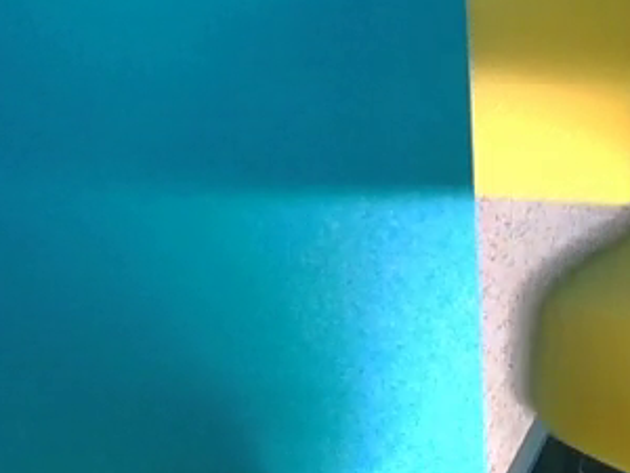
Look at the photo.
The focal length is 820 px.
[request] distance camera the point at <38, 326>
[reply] About 0.083 meters.
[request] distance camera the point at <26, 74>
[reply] About 0.073 meters.
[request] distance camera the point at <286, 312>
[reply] About 0.088 meters.
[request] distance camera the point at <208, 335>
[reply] About 0.087 meters.
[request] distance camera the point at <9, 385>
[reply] About 0.085 meters.
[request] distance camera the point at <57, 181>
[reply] About 0.077 meters.
